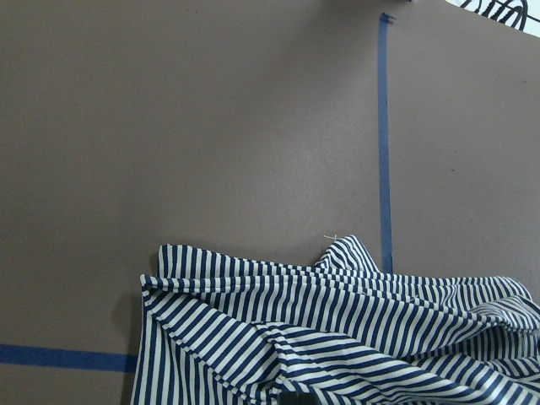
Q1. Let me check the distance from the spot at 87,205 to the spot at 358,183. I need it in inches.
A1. 8.1

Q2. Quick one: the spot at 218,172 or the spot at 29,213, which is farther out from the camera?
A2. spot at 218,172

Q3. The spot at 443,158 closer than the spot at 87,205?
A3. no

